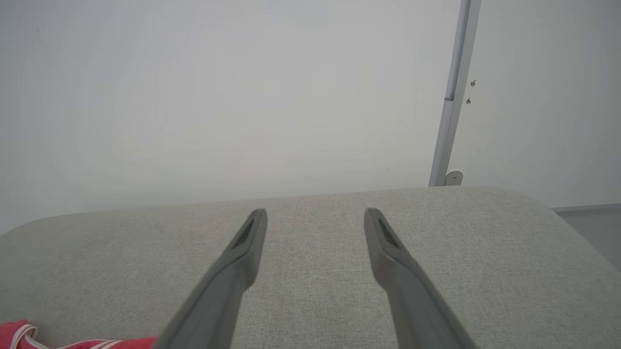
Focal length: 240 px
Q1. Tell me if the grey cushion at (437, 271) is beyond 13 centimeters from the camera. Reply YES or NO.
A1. YES

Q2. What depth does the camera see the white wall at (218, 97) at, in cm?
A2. 48.9 centimeters

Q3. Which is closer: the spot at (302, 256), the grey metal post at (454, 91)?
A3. the spot at (302, 256)

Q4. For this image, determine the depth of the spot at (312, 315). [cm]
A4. 25.2 centimeters

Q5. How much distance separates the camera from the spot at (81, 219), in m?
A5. 0.475 meters

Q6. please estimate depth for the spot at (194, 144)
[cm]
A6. 54.1 centimeters

